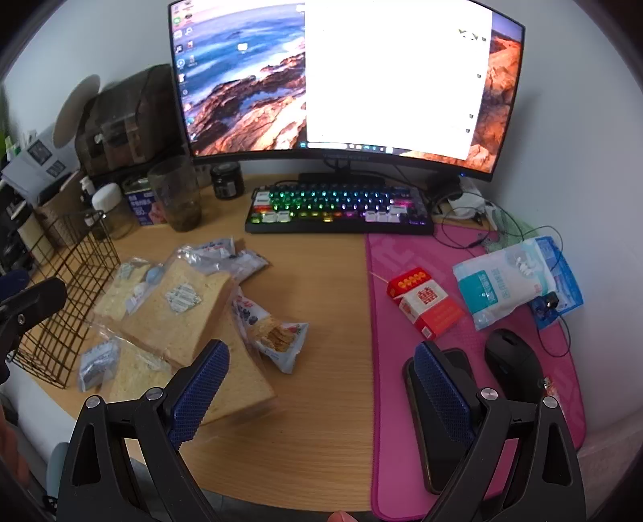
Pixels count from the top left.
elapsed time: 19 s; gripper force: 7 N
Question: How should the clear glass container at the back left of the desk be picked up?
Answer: Grip it gently around its sides and keep it upright so it doesn't break.

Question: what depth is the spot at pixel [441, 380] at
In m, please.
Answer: 0.082 m

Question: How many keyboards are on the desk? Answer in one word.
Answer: One

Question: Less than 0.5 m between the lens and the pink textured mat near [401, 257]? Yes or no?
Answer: yes

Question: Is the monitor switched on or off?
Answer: Switched on

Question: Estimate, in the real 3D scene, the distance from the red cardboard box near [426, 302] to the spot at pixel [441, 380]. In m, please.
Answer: 0.202 m

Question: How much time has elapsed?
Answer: The elapsed time is 19 s.

